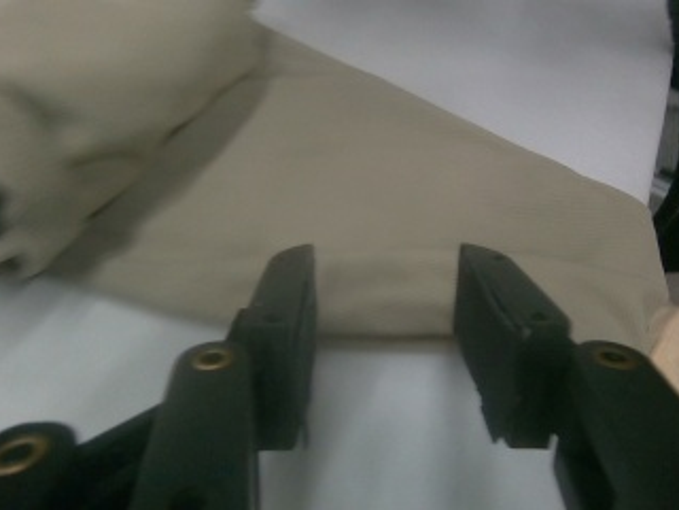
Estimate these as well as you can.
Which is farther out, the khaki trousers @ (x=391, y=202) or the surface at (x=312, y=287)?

the khaki trousers @ (x=391, y=202)

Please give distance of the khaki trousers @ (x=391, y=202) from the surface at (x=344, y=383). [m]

0.056 m

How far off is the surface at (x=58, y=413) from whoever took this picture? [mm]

110 mm

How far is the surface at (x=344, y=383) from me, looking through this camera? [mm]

125 mm

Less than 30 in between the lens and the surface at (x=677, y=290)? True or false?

true

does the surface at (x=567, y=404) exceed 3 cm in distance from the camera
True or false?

true

